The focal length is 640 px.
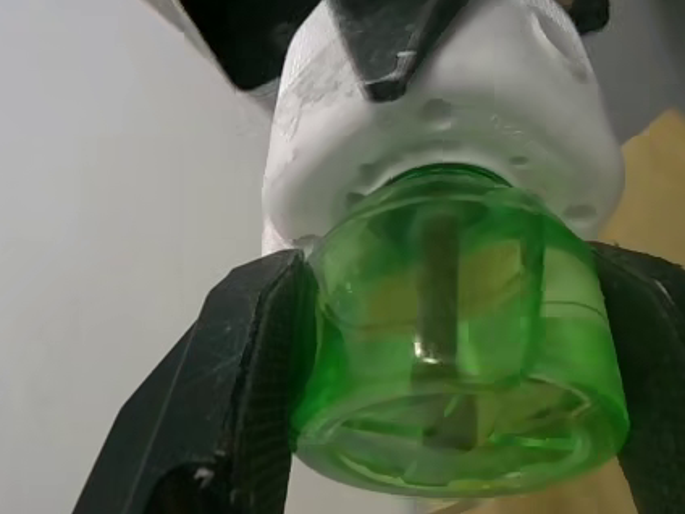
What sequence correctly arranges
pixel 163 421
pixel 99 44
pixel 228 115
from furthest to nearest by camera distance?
pixel 228 115, pixel 99 44, pixel 163 421

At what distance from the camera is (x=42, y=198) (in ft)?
1.247

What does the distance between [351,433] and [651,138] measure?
1.566 feet

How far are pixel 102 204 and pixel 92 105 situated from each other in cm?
10.2

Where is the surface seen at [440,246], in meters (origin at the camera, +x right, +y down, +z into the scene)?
(0.012, -0.001, 0.076)

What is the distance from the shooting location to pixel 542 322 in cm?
7.2

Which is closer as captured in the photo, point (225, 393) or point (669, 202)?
point (225, 393)

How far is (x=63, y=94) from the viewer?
0.457 meters

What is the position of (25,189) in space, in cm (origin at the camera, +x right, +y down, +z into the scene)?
(-18.1, -3.9, 37.4)

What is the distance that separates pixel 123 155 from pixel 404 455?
426 mm

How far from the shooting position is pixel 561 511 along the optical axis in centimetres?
35.1

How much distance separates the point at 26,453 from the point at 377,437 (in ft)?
0.825

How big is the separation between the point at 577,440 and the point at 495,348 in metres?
0.019

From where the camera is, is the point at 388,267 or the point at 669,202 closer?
the point at 388,267

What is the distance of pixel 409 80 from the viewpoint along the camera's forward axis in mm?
83

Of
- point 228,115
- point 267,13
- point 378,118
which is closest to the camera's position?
point 378,118

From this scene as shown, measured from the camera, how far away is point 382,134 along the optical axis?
0.088m

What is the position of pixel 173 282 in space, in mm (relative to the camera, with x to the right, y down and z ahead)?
(-108, 15, 418)

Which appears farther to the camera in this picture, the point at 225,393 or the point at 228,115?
the point at 228,115

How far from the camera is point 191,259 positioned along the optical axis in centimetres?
44.5

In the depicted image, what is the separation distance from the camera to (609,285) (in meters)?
0.081

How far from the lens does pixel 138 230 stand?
424 mm

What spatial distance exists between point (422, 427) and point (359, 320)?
15 millimetres
